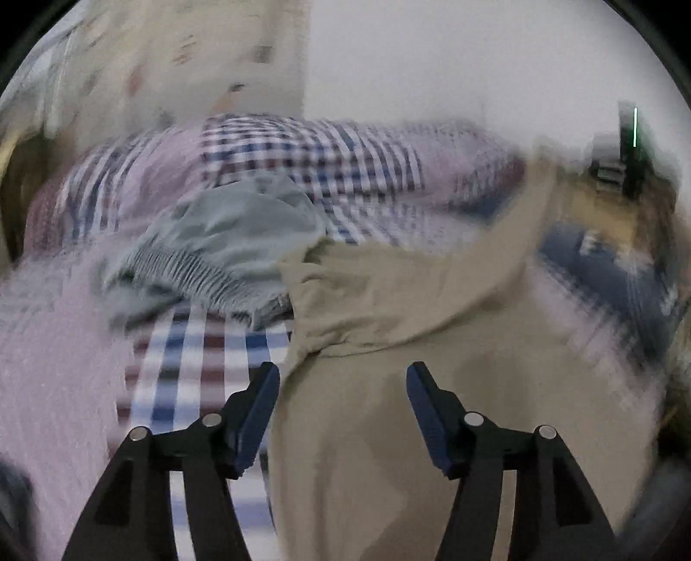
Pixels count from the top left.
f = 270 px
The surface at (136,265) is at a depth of 29.5 centimeters.
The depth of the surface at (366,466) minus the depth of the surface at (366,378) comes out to -7.2 centimeters.
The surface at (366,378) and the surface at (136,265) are 34.3 centimeters apart.
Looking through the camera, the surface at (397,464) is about 17.7 centimeters away.
